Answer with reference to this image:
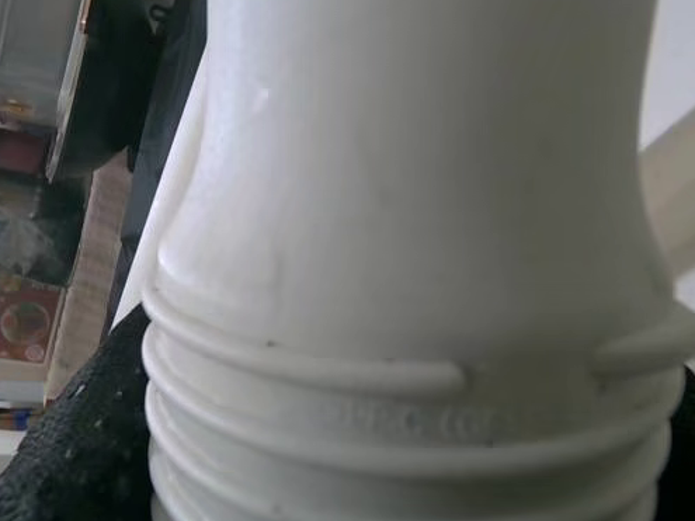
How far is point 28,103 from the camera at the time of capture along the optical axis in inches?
31.52

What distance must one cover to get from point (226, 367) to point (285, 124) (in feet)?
0.089

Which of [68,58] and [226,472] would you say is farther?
[68,58]

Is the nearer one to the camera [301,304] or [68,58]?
[301,304]

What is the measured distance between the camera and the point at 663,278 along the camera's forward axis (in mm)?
72

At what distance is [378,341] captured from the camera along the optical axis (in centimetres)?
5.9

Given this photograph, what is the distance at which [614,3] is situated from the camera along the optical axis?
62 millimetres

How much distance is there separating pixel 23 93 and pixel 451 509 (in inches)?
35.18

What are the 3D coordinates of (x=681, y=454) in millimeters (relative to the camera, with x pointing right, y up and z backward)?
(38, -22, -67)

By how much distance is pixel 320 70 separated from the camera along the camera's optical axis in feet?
0.196

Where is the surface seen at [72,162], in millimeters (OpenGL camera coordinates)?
(-421, 150, -835)

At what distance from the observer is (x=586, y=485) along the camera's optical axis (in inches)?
2.47

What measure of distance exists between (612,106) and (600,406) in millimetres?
34

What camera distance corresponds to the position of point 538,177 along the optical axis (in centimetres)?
6.2

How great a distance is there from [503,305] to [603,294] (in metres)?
0.013

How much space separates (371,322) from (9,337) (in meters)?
1.221

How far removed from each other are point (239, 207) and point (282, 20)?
21 mm

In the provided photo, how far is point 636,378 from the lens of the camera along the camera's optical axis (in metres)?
0.067

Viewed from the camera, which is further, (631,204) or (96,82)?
(96,82)

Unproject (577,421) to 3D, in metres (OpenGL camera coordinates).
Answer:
(0.025, -0.018, -0.063)

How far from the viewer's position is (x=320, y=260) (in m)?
0.061
